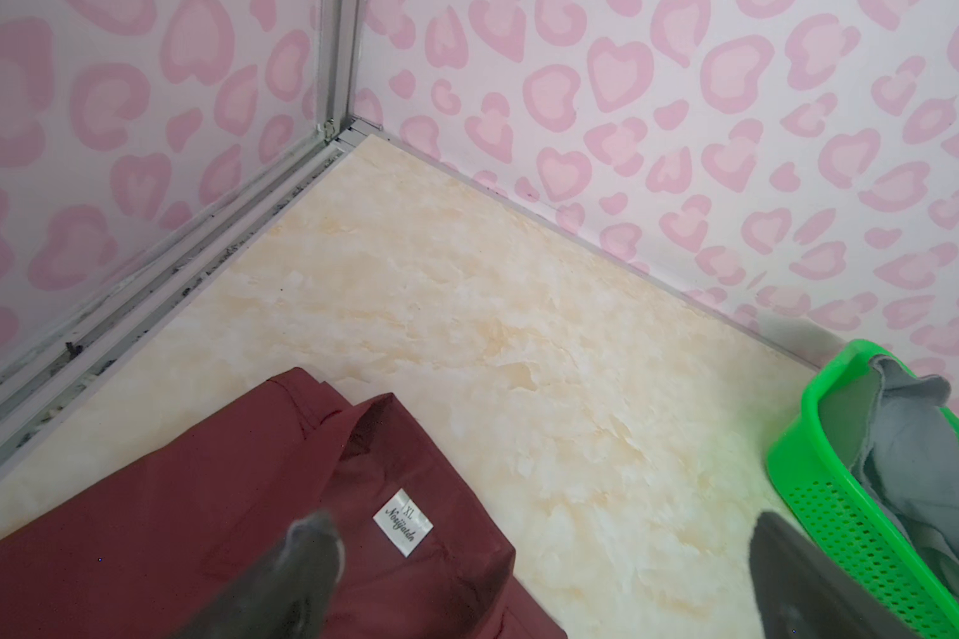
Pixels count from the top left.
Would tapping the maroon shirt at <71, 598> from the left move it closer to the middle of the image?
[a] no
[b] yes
b

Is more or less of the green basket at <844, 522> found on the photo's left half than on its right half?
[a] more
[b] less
b

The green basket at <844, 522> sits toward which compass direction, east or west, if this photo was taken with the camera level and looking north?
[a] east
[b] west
a

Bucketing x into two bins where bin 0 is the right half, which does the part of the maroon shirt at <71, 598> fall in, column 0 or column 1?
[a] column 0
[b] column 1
b

